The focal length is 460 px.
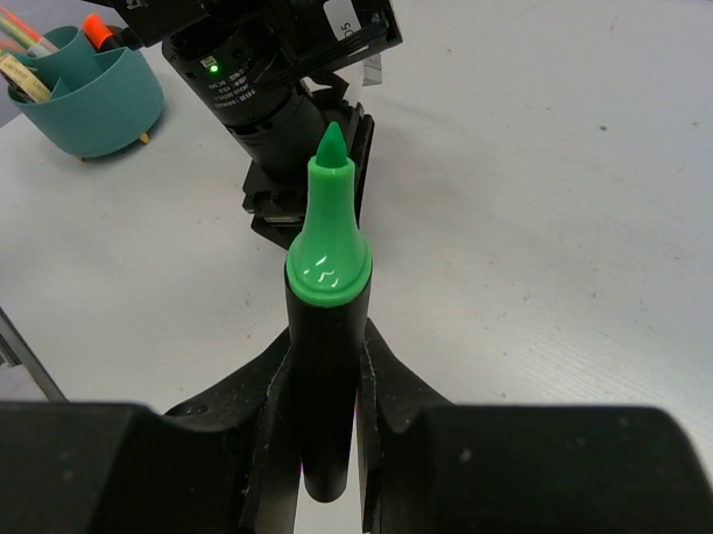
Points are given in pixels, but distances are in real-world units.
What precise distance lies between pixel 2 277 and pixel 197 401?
0.529 m

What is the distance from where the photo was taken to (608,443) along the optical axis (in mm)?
33

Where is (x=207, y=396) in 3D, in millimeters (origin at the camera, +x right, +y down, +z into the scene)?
(-27, 24, 83)

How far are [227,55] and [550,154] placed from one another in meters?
0.304

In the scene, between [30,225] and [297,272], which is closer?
[297,272]

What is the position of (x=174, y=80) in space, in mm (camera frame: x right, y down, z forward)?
(-253, -259, 632)

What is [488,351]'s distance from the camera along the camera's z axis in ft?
1.063

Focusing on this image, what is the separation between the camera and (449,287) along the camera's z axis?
35.9cm

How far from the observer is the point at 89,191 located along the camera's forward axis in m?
0.530

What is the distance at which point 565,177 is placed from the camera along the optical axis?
0.397 m

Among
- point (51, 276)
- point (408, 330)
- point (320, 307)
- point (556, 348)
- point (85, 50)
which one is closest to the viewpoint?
point (320, 307)

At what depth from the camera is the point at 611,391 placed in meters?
0.292

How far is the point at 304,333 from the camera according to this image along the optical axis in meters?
0.091

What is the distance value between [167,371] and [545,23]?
0.546 metres

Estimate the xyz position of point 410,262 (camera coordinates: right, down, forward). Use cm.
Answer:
(4.5, -0.4, 38.0)

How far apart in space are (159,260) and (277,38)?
0.281 metres

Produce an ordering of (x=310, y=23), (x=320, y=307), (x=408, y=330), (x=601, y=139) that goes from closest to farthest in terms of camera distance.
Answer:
(x=320, y=307), (x=310, y=23), (x=408, y=330), (x=601, y=139)

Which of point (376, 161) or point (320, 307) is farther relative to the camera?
point (376, 161)

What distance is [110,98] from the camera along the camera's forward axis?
0.494 m

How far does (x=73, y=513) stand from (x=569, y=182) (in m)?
0.426

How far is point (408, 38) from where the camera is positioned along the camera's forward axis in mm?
568

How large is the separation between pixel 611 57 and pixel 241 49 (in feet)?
1.363
